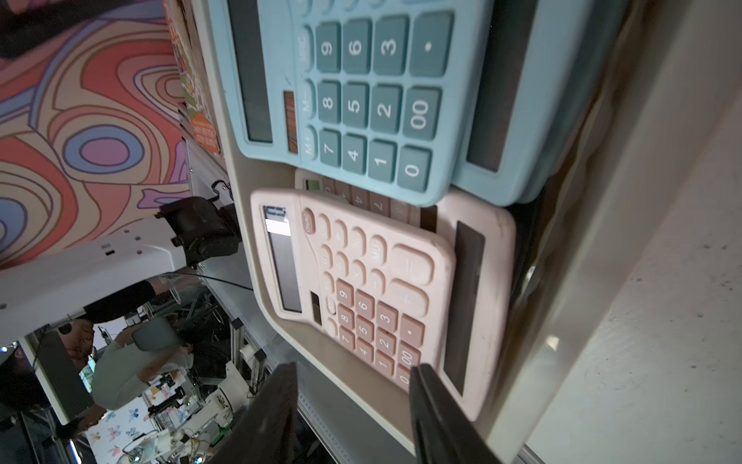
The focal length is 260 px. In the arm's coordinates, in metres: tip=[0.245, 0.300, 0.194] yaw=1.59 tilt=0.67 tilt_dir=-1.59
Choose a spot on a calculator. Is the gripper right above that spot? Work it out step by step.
Calculator: at (351, 79)
Going straight down, the gripper lands at: (429, 296)
Error right in the image ≈ -0.048 m
Error up in the image ≈ 0.095 m
Image right, in the arm's axes = (cos(yaw), sin(yaw)) = (cos(1.59), sin(1.59)) = (-0.019, 1.000)
Image up, in the arm's axes = (-sin(yaw), cos(yaw)) = (-1.000, -0.019)
Move = error right × image right + error up × image up = -0.048 × (-0.019, 1.000) + 0.095 × (-1.000, -0.019) = (-0.094, -0.050) m
Target = tip + move = (0.245, 0.300) + (-0.094, -0.050) = (0.151, 0.250) m
Distance to move = √((-0.094)² + (-0.050)²) = 0.106 m
Lined up (within 0.02 m)? 0.106 ≥ 0.02, so no
